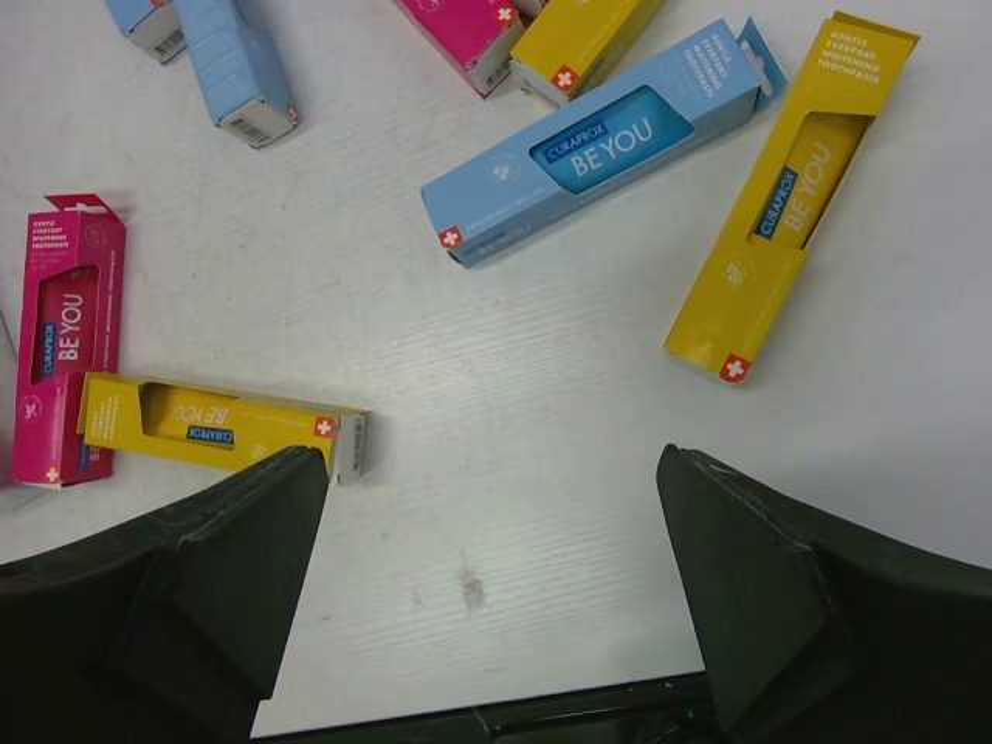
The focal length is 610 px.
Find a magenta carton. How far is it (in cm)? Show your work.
Pixel: (73, 264)
Opposite edges: (60, 485), (78, 194)
Size in the image = √((78 - 60)² + (485 - 194)²) = 292 px
Actual size ≈ 17.3 cm
Depth = focal length × actual size / size in the image = 610 × 17.3 / 292 = 36.1 cm
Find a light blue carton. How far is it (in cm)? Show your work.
Pixel: (701, 89)
Opposite edges: (438, 234), (769, 51)
Size in the image = √((769 - 438)² + (234 - 51)²) = 378 px
Actual size ≈ 17.1 cm
Depth = focal length × actual size / size in the image = 610 × 17.1 / 378 = 27.6 cm
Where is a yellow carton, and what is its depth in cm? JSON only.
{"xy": [856, 61], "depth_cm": 25.2}
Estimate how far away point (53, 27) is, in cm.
40.5
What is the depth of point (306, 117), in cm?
35.4
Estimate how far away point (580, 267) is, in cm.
30.9
